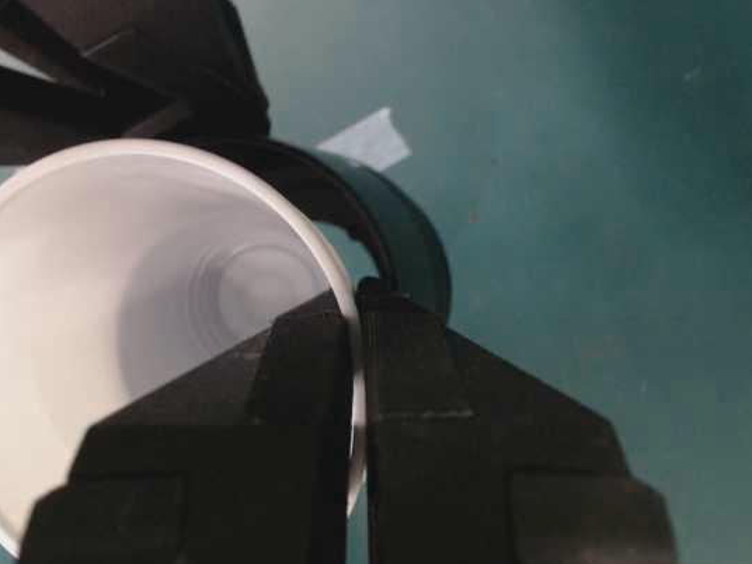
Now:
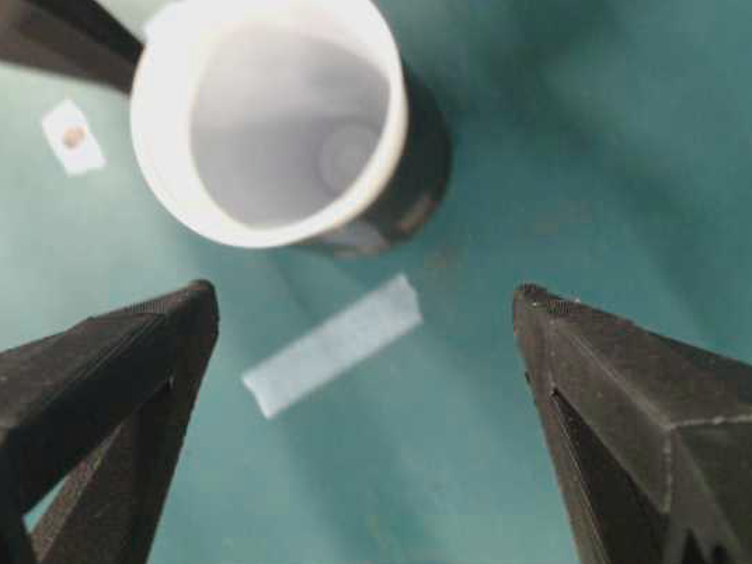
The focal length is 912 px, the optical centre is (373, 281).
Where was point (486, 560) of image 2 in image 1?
out of view
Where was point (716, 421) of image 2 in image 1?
on the gripper
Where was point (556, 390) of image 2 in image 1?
on the gripper
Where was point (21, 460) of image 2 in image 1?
on the gripper
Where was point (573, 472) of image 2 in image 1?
on the gripper
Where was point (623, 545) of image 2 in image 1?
on the gripper
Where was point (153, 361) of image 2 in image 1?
on the gripper
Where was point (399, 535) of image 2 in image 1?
out of view
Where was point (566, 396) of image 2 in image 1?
on the gripper
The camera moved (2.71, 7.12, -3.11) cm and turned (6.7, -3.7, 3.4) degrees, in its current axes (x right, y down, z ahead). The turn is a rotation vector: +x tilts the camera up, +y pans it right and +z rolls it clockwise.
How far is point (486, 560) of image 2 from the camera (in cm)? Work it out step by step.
Same point in image 1: out of view, so can't triangulate
Depth ≈ 30.2 cm
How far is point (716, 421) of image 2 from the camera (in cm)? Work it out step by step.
Same point in image 1: it moves with the camera, so can't triangulate
Depth ≈ 9.0 cm
